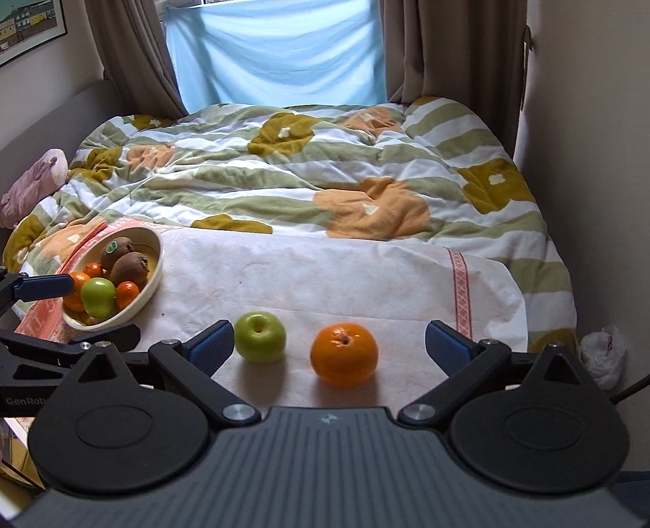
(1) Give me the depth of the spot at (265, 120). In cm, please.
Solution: The spot at (265, 120) sits about 105.7 cm away.
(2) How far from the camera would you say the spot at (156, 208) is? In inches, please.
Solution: 34.1 in.
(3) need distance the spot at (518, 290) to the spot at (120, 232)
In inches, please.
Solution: Approximately 22.6 in.
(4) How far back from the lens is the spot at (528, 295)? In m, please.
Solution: The camera is 0.483 m from the spot at (528, 295).
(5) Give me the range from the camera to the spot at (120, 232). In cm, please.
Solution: 42.5 cm or so.
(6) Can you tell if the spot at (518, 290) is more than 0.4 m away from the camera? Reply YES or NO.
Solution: NO
